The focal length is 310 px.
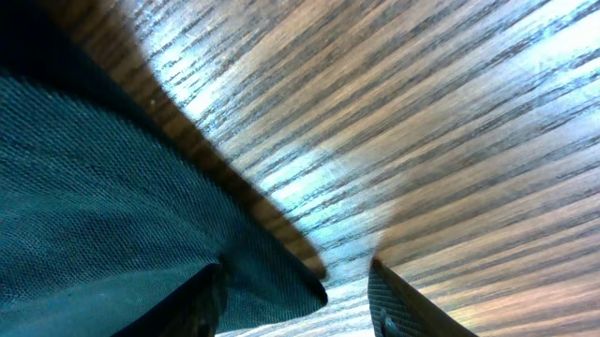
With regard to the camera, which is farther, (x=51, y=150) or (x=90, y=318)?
(x=90, y=318)

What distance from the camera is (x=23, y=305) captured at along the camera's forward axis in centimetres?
11.2

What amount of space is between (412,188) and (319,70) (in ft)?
0.12

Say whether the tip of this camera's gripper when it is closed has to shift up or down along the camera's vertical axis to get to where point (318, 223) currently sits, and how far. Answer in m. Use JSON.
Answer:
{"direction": "up", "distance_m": 0.019}

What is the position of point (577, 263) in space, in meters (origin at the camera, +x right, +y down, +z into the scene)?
(0.080, 0.028, 0.086)

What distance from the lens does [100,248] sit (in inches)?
3.70

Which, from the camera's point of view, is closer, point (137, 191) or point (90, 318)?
point (137, 191)

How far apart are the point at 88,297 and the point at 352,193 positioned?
4.13 inches

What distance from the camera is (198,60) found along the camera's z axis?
6.3 centimetres

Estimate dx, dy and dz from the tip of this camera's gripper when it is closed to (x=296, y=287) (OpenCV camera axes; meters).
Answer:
(0.000, 0.004, 0.002)

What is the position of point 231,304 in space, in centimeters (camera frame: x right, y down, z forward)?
(-2.3, 4.8, 10.6)

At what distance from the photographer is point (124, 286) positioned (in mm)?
105

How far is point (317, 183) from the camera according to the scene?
0.08 m

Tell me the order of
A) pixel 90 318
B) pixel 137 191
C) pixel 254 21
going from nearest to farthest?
pixel 254 21 → pixel 137 191 → pixel 90 318

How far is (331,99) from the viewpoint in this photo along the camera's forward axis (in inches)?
2.56

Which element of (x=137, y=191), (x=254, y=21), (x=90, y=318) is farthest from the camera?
(x=90, y=318)

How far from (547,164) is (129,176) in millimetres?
100

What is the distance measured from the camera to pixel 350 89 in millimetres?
63

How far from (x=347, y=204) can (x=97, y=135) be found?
0.209 feet

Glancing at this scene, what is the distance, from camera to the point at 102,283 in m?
0.10

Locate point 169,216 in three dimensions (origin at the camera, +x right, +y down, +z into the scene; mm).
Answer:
(-36, 14, 85)

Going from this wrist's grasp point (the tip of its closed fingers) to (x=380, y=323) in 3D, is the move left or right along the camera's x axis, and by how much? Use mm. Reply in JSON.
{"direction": "right", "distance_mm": 24}

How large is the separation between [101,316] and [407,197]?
0.13m

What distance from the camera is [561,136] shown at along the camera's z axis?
2.55 inches

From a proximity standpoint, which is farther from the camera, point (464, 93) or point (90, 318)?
point (90, 318)

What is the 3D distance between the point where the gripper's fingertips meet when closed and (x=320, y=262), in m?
0.009

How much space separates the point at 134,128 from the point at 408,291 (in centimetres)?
7.6
